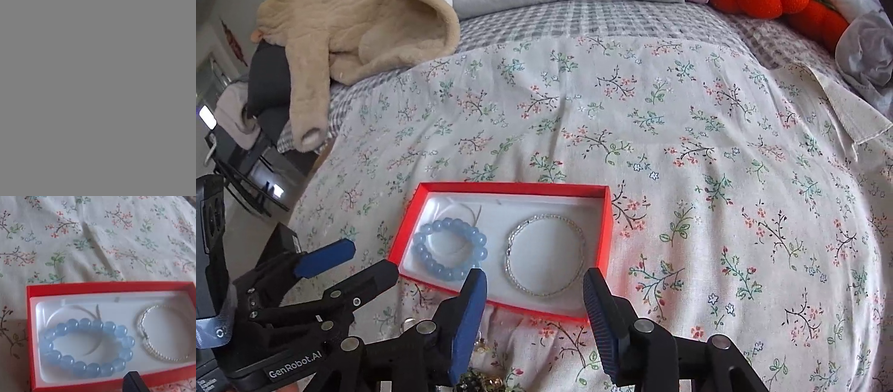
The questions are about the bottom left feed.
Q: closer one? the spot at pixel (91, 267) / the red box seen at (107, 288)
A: red box seen at (107, 288)
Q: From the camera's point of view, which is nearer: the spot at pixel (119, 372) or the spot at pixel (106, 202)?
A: spot at pixel (119, 372)
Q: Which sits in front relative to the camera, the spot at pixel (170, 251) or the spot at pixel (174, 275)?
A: spot at pixel (174, 275)
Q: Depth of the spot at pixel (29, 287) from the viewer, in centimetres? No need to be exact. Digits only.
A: 18
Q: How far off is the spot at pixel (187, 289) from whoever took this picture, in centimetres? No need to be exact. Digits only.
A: 24
